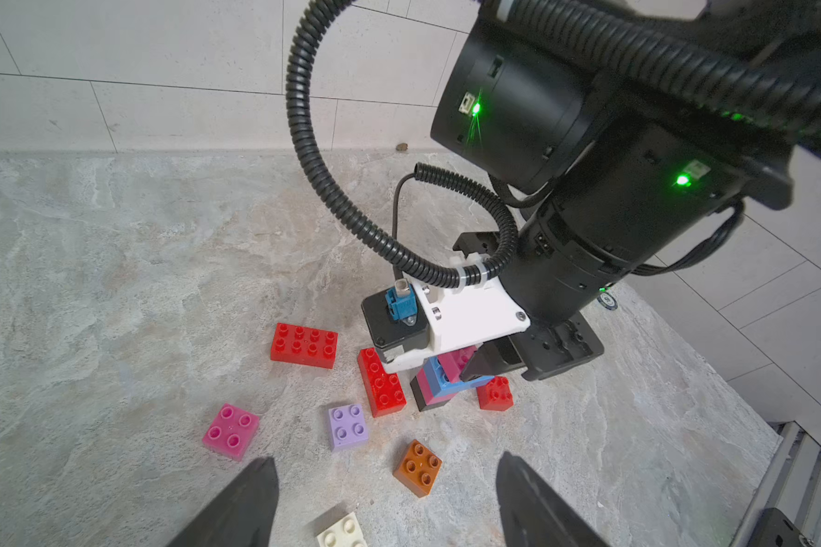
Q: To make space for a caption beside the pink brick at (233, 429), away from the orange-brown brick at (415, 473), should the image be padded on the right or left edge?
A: Left.
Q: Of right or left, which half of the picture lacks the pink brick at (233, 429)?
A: Right.
